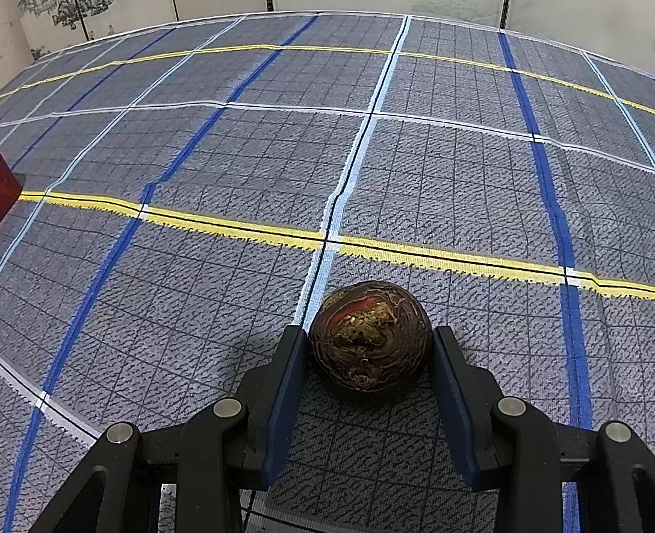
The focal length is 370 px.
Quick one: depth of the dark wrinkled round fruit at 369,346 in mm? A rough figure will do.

The depth is 104 millimeters.

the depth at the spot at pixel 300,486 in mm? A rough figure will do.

I'd estimate 102 millimeters.

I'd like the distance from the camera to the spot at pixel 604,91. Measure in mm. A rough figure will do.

That's 234 millimeters.

